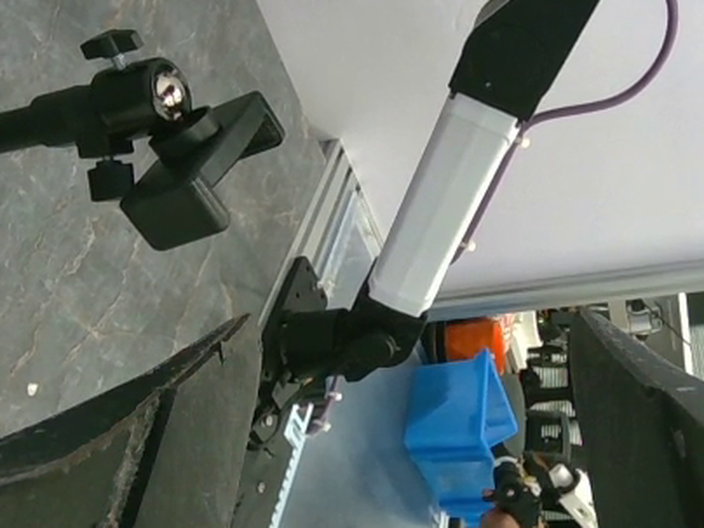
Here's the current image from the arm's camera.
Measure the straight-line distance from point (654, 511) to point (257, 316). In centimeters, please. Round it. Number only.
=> 56
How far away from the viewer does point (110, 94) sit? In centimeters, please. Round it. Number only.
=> 25
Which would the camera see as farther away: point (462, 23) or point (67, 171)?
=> point (462, 23)
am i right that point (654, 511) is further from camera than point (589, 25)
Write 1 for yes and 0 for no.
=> 0
